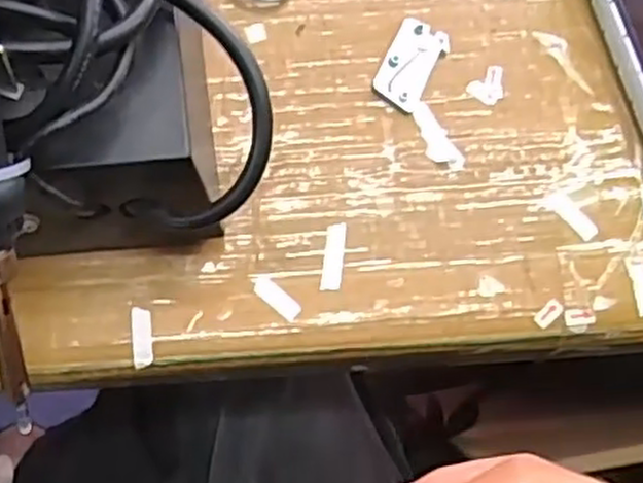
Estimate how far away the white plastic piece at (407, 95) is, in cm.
27.8
